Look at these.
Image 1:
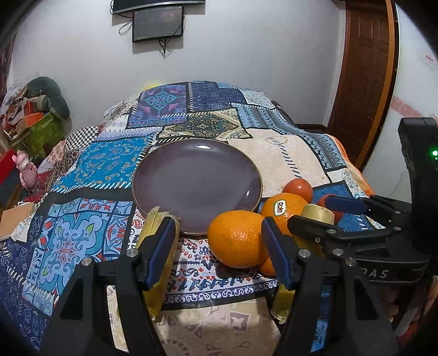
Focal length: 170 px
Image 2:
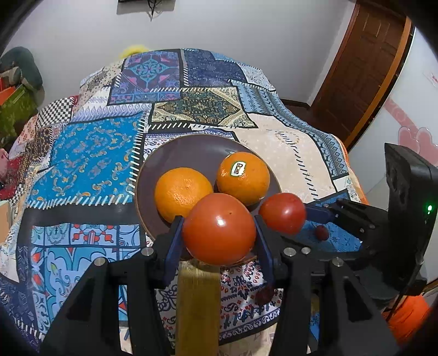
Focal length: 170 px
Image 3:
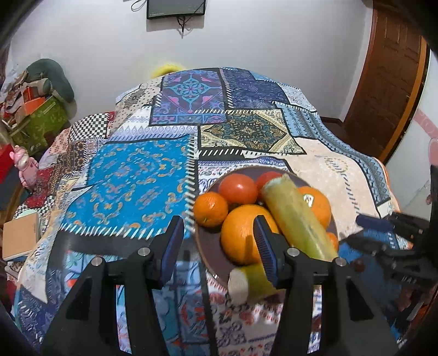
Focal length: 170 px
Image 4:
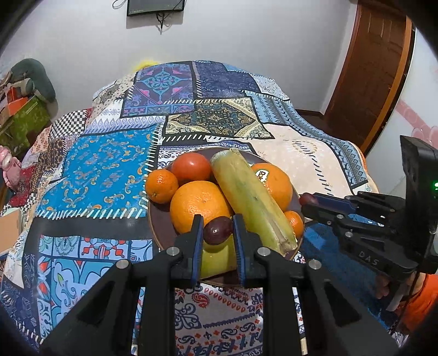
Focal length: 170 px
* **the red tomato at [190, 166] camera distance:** 18.7 cm
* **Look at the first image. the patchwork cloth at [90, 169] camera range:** 27.4 cm
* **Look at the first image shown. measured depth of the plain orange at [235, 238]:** 13.4 cm
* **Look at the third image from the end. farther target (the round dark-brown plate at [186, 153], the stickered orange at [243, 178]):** the round dark-brown plate
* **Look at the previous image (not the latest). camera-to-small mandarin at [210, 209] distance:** 16.9 cm
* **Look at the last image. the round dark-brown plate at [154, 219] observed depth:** 16.8 cm
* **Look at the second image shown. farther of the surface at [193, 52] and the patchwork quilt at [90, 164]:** the surface at [193, 52]
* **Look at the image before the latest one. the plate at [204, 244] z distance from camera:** 17.0 cm
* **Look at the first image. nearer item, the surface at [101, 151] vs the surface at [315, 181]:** the surface at [315, 181]
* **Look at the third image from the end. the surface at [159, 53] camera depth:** 44.4 cm
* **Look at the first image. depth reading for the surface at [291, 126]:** 51.0 cm
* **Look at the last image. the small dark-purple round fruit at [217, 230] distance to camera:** 11.2 cm
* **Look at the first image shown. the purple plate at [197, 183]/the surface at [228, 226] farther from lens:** the purple plate at [197, 183]
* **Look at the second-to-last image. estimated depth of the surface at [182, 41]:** 92.2 cm
